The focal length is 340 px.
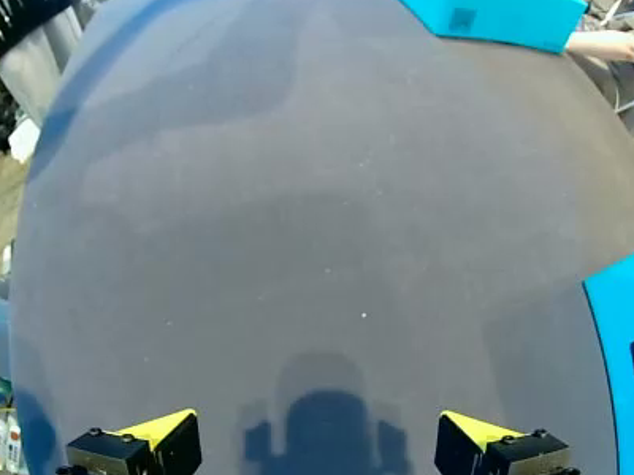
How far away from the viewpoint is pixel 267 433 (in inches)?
8.85

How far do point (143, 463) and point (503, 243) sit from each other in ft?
1.067

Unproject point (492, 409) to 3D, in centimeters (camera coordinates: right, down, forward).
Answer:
(15.0, 13.9, 22.7)

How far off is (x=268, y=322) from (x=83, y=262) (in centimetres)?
21.5

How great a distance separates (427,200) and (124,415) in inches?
13.56

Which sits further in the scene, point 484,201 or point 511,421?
point 484,201

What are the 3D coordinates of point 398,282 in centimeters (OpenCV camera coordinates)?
(6.9, 3.7, 27.4)

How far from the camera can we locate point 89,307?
26.9 centimetres

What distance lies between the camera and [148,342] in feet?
0.838

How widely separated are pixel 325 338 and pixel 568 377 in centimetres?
24.2

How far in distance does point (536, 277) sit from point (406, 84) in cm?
27.1

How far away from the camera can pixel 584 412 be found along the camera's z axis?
0.709ft

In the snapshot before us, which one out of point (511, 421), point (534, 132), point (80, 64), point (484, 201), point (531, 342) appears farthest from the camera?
point (80, 64)

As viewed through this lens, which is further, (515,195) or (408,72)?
(408,72)

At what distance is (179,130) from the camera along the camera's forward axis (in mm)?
354

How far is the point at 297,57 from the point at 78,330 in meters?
0.414

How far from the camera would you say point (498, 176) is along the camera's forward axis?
322 millimetres

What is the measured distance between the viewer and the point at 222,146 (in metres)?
0.340

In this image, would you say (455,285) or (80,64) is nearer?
(455,285)

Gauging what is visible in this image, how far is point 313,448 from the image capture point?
219 mm

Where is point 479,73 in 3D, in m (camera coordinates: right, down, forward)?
(0.227, -0.247, 0.399)

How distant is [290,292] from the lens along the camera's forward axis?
0.894ft

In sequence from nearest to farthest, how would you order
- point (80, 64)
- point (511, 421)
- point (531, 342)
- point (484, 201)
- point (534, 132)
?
1. point (511, 421)
2. point (531, 342)
3. point (484, 201)
4. point (534, 132)
5. point (80, 64)
